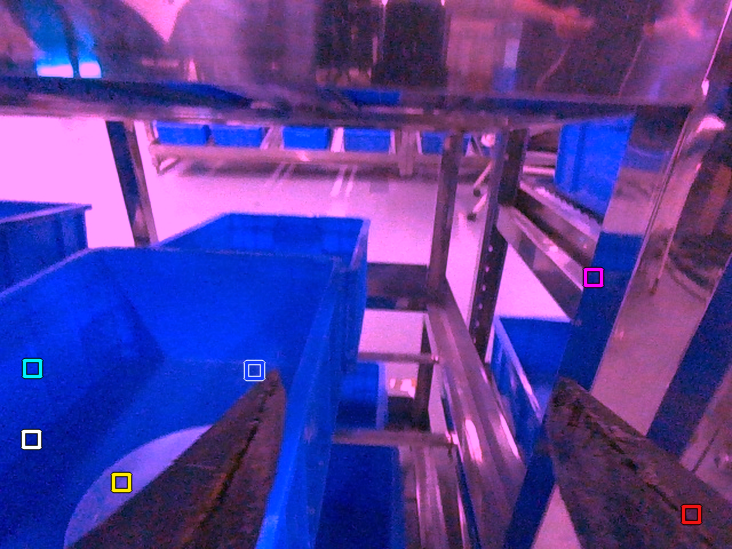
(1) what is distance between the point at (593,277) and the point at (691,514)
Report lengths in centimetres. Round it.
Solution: 16
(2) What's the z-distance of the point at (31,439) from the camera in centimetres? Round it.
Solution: 48
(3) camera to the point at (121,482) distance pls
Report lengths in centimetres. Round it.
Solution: 43
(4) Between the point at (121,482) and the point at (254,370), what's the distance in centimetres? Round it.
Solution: 21
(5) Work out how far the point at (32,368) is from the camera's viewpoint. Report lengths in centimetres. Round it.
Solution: 47
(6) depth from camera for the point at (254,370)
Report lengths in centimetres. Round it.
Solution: 62
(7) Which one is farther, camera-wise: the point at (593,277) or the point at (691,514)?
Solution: point at (593,277)
